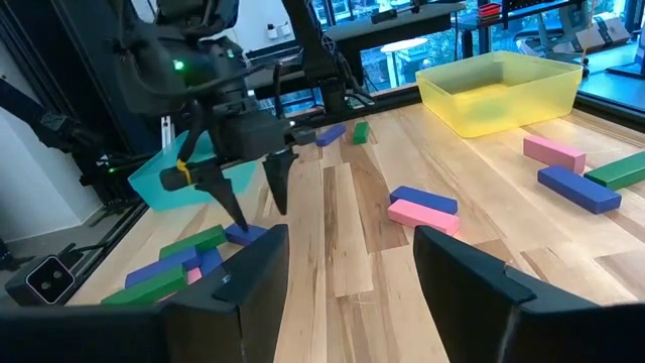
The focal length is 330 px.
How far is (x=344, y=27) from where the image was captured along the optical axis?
45.25 inches

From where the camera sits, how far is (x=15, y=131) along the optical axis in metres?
2.724

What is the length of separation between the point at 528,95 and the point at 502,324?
50.7cm

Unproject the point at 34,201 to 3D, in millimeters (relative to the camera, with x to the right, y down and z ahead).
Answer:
(-2714, 178, 2969)

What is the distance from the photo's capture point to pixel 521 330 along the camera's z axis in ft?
0.191

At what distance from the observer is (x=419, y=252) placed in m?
0.101

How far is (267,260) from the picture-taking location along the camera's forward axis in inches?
3.05

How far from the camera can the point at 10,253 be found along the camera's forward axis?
2874 millimetres

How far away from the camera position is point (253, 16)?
316.3 cm

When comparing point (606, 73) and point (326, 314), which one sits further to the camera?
point (606, 73)

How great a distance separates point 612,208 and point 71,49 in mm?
3329

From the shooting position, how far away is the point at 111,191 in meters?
3.431

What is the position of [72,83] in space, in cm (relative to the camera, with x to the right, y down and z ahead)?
(-208.9, -79.6, 261.4)

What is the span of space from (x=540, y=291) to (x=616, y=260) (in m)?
0.270

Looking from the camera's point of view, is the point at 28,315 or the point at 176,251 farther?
the point at 176,251

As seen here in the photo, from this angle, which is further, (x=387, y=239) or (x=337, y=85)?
(x=337, y=85)

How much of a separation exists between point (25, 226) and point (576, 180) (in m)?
4.145

